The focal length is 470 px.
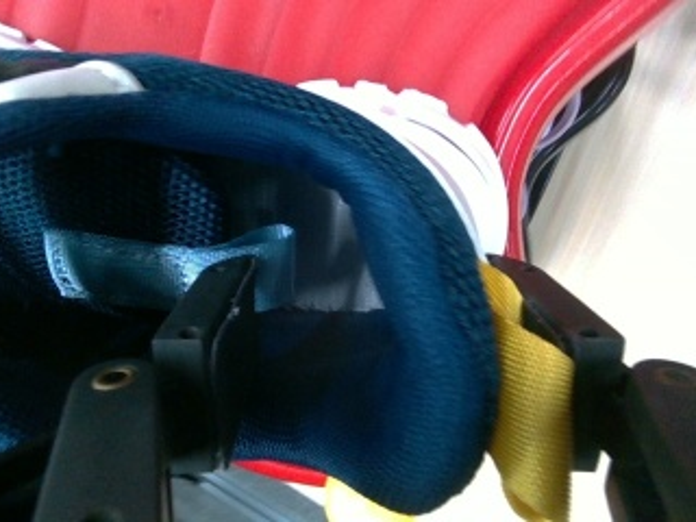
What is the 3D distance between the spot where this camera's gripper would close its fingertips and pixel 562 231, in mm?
379

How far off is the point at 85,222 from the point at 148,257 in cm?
1.5

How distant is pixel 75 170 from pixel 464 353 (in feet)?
0.261

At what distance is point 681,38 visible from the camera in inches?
15.54

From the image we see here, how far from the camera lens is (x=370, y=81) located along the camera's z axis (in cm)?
14.8

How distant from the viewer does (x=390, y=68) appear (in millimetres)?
150

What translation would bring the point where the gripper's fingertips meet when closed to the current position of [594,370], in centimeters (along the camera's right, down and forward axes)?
(3.4, 0.9, -4.1)

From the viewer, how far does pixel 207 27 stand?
0.442ft

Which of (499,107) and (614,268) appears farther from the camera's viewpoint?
(614,268)

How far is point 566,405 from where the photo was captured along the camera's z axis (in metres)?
0.073

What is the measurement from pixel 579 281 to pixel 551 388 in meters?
0.408

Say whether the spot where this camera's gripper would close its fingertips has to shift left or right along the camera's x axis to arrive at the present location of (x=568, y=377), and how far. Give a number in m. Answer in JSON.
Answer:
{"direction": "right", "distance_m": 0.030}

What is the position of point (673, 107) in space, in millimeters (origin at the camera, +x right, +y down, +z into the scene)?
(268, -127, 402)

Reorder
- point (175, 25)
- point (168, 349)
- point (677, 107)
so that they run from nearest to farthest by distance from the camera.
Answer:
point (168, 349), point (175, 25), point (677, 107)

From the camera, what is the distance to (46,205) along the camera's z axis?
90 millimetres

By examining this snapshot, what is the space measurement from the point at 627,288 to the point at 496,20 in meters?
0.356

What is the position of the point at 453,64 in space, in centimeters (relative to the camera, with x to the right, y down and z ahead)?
(3.4, -6.3, 15.3)

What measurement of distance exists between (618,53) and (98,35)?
0.514 ft

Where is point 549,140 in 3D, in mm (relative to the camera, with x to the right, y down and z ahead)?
(124, -75, 300)

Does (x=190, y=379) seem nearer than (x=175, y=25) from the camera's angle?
Yes

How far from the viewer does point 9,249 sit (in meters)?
0.095

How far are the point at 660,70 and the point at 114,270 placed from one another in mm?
461

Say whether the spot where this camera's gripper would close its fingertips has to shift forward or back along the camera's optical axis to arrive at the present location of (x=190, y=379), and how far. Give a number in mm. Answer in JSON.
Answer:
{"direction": "back", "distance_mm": 44}

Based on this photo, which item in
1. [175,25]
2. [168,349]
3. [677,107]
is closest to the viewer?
[168,349]

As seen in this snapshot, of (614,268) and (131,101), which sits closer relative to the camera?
(131,101)

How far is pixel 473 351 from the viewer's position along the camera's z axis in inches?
2.88

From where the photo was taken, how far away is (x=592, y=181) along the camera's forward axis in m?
0.427
